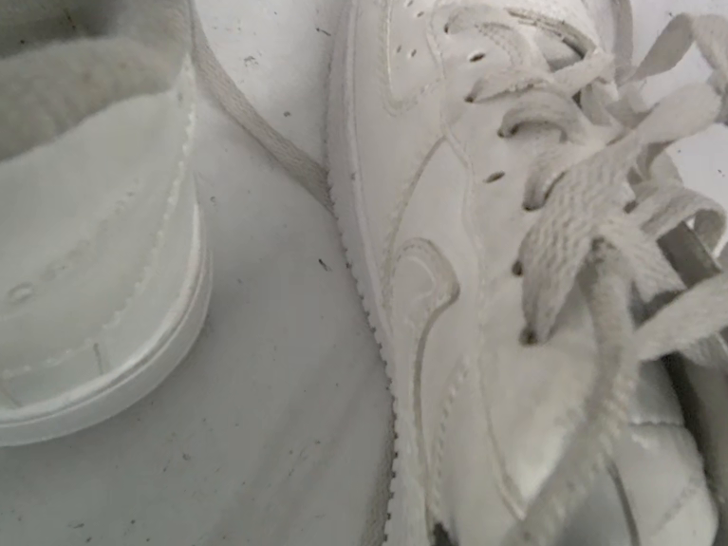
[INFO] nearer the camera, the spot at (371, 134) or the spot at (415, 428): The spot at (415, 428)
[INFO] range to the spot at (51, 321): 0.107 m
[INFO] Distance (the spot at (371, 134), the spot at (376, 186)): 0.014 m
